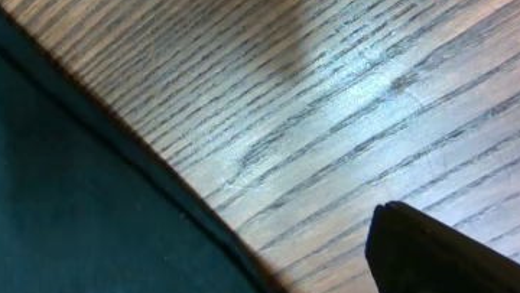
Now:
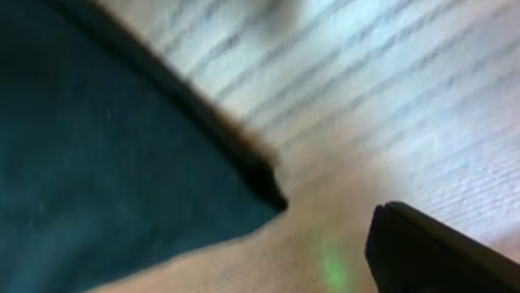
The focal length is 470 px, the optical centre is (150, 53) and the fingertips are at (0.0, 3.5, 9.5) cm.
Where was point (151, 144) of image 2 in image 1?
[199, 286]
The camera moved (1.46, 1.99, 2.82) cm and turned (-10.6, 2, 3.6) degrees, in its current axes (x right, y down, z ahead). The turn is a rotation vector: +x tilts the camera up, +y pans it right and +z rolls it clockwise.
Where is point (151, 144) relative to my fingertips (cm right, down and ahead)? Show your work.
Same point in image 1: (199, 286)
Lens distortion: small
Without the rotation = (199, 286) rotated by (10.6, -2, -3.6) degrees = (191, 183)
Shift in x = 191 - 151 = 40 px
Pixels from centre = 191 - 150 = 41 px
Depth = (focal length * move right - pixels from centre * move ahead) / shift = (470 * 1.46 - 41 * 2.82) / 40 = (686.2 - 115.62) / 40 = 570.58 / 40 = 14.3 cm
Right of the camera = (x - centre x) * depth / focal length = (151 - 150) * 14.3 / 470 = 0.0 cm
Down from the camera = (y - centre y) * depth / focal length = (144 - 53) * 14.3 / 470 = 2.8 cm
Offset = (right, down, depth) - fingertips = (0.0, 2.8, 14.3) - (0.0, 3.5, 9.5) = (0.0, -0.7, 4.8) cm
If I closed now, would that point be between the fingertips? no
